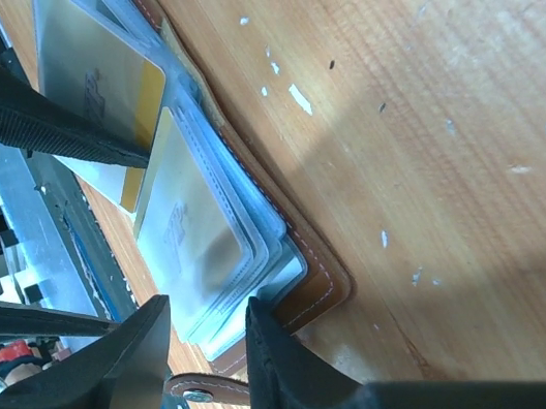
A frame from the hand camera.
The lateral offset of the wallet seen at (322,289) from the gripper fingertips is 3.2 cm right.
